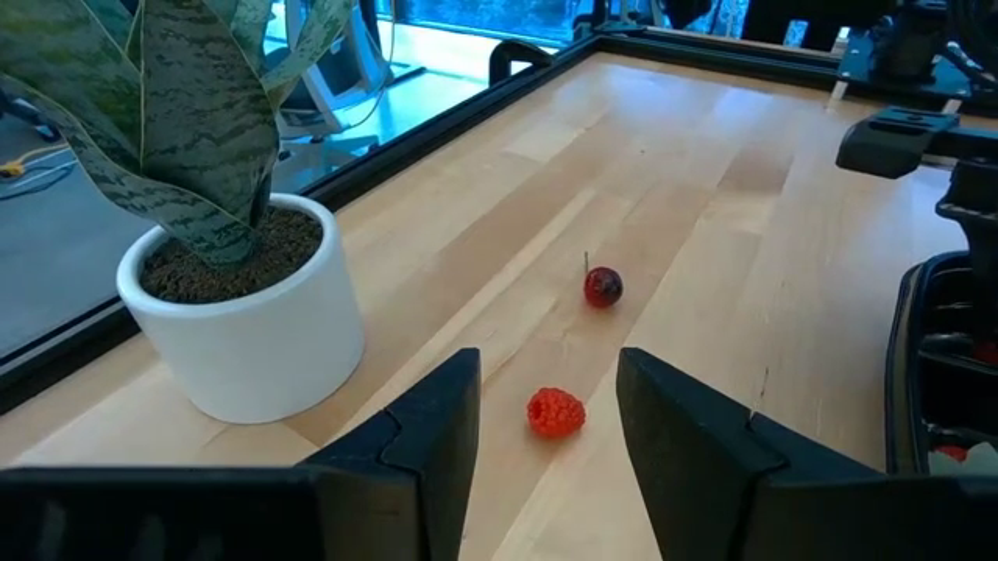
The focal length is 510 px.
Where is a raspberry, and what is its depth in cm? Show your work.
Pixel: (555, 412)
Edge pixels: (527, 412), (583, 412)
Size in the image = 583 - 527 = 56 px
True size ≈ 2.6 cm
Distance from the camera = focal length * true size / size in the image = 510 * 2.6 / 56 = 23.7 cm
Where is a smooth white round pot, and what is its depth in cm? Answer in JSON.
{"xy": [261, 351], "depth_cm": 21.4}
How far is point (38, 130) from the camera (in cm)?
232.3
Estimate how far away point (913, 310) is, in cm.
23.8
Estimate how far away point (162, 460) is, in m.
0.224
